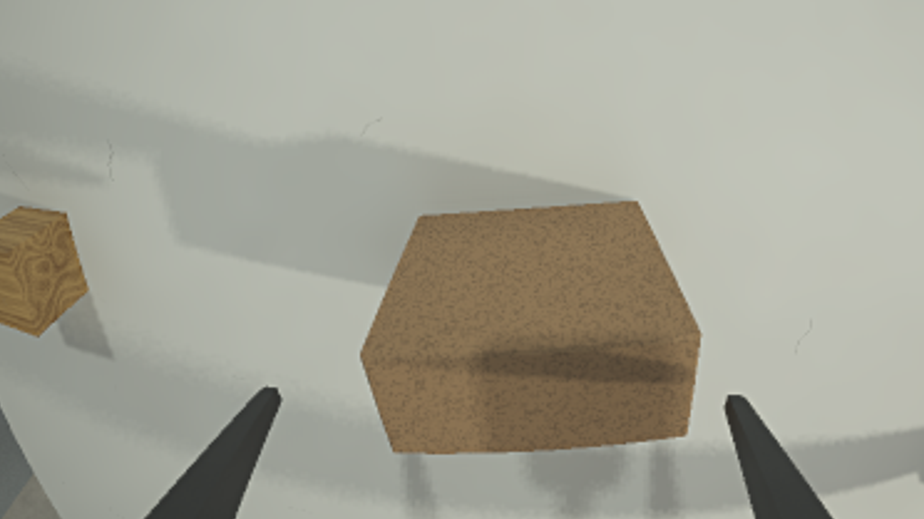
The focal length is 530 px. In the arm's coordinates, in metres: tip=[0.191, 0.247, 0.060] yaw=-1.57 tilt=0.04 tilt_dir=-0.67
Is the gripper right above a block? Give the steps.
Block: pixel (28, 269)
Going straight down, the gripper lands at: (495, 391)
Error right in the image: about -0.195 m
Error up in the image: about -0.003 m
Image right, in the arm's axes = (cos(yaw), sin(yaw)) = (cos(-1.57), sin(-1.57)) = (0.001, -1.000)
Image up, in the arm's axes = (-sin(yaw), cos(yaw)) = (1.000, 0.001)
Move = error right * image right + error up * image up = -0.195 * (0.001, -1.000) + (-0.003) * (1.000, 0.001) = (-0.003, 0.195) m
Target = tip + move = (0.191, 0.247) + (-0.003, 0.195) = (0.188, 0.442) m
Distance to move = sqrt((-0.003)^2 + 0.195^2) = 0.195 m
Lined up (within 0.02 m)? 0.195 >= 0.02, so no
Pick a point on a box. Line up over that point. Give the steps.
Box: pixel (532, 333)
Going straight down, the gripper lands at: (495, 391)
Error right in the image: about 0.008 m
Error up in the image: about 0.010 m
Image right, in the arm's axes = (cos(yaw), sin(yaw)) = (cos(-1.57), sin(-1.57)) = (0.001, -1.000)
Image up, in the arm's axes = (-sin(yaw), cos(yaw)) = (1.000, 0.001)
Move = error right * image right + error up * image up = 0.008 * (0.001, -1.000) + 0.010 * (1.000, 0.001) = (0.010, -0.008) m
Target = tip + move = (0.191, 0.247) + (0.010, -0.008) = (0.201, 0.239) m
Distance to move = sqrt(0.010^2 + (-0.008)^2) = 0.013 m
Lined up before moving (within 0.02 m)? 0.013 < 0.02, so yes
